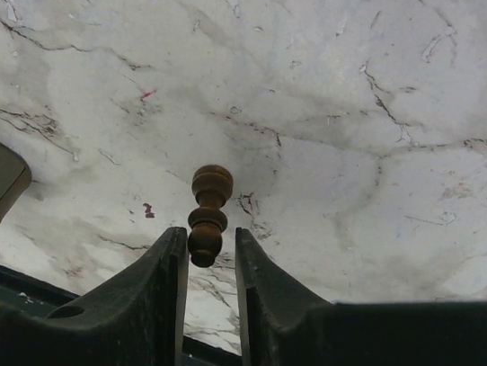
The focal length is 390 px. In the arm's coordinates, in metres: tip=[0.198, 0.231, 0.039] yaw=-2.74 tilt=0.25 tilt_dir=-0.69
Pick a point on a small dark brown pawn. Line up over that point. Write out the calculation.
Small dark brown pawn: pixel (212, 178)
Where the gripper would land: (210, 235)
Gap right in the picture ≈ -0.001 m
Gap up in the picture ≈ 0.012 m
Picture right, in the arm's axes = (cos(yaw), sin(yaw)) = (cos(-2.74), sin(-2.74)) = (-0.920, -0.391)
Picture up, in the arm's axes = (-sin(yaw), cos(yaw)) = (0.391, -0.920)
Move = gap right × picture right + gap up × picture up = -0.001 × (-0.920, -0.391) + 0.012 × (0.391, -0.920) = (0.006, -0.011) m
New position = tip + move = (0.198, 0.231) + (0.006, -0.011) = (0.204, 0.220) m
Distance to move = √(0.006² + (-0.011)²) = 0.013 m
Already lined up (within 0.02 m)? 0.013 < 0.02, so yes
